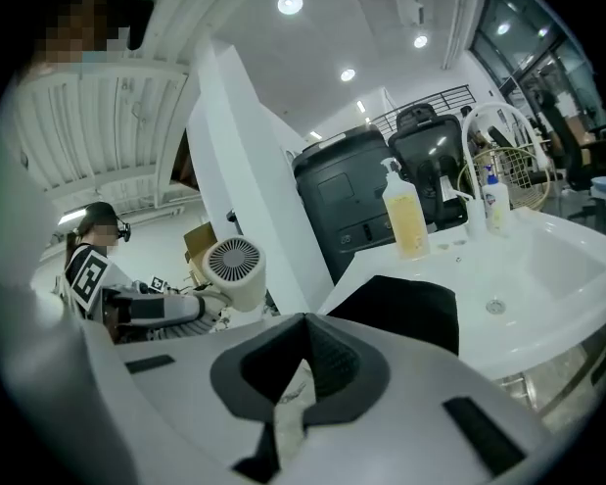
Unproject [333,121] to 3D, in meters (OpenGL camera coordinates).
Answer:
(1.139, 4.610, -4.632)

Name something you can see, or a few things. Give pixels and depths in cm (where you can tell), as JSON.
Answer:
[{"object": "bag", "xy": [399, 310]}, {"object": "dryer", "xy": [231, 269], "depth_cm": 15.5}]

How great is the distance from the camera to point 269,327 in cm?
8.2

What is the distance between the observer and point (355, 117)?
168.87 inches

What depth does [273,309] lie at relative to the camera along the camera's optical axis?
2.641 feet

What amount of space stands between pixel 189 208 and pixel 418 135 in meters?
4.456

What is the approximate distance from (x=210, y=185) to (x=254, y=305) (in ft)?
4.909

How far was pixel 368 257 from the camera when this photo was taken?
0.528 metres

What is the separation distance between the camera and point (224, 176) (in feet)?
2.067

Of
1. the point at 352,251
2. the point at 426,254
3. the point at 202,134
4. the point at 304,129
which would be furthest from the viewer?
the point at 304,129

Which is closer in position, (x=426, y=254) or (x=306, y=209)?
(x=426, y=254)

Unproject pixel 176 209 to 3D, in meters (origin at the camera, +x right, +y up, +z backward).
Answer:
(-3.036, 0.796, -2.898)

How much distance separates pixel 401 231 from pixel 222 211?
4.587ft

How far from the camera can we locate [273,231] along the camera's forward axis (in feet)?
1.823

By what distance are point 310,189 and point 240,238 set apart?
25.04 inches

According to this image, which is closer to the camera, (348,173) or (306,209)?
(348,173)

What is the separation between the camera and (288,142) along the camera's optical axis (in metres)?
2.615

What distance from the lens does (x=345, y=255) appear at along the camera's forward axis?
75.3 centimetres
